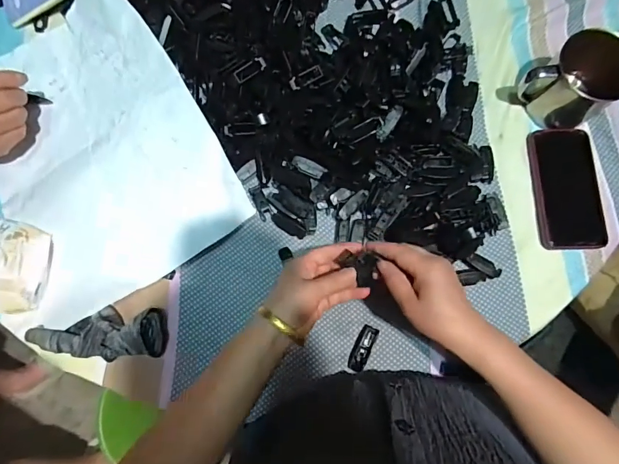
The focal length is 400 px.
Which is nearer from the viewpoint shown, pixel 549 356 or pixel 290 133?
pixel 290 133

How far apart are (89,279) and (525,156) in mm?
588

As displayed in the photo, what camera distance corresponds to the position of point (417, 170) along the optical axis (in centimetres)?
51.3

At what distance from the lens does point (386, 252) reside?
0.400 metres

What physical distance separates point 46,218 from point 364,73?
45.1 centimetres

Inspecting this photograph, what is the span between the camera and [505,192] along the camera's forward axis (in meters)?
0.545

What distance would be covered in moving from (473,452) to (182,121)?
455mm

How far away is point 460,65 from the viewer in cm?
55.1

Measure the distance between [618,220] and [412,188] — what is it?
27.0 centimetres

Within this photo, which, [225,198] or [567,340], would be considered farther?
[567,340]

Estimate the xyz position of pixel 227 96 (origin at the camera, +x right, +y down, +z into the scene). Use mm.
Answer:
(-108, -178, 527)

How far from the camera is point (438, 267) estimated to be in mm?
369

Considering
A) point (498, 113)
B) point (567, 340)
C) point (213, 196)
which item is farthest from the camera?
point (567, 340)

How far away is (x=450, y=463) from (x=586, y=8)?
64.0 centimetres

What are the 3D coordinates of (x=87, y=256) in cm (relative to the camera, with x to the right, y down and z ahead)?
(-27.9, 3.1, 50.3)

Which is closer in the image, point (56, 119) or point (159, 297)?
point (159, 297)

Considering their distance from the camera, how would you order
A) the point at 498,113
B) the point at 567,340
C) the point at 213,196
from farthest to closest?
the point at 567,340, the point at 498,113, the point at 213,196

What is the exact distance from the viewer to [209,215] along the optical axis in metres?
0.490

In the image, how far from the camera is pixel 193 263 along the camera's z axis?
1.686ft

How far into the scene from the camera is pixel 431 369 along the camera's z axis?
485 mm

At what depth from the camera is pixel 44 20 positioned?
0.591 m

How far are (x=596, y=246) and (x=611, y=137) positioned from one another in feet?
0.504

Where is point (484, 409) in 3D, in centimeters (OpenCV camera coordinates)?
(17.1, 17.5, 39.3)
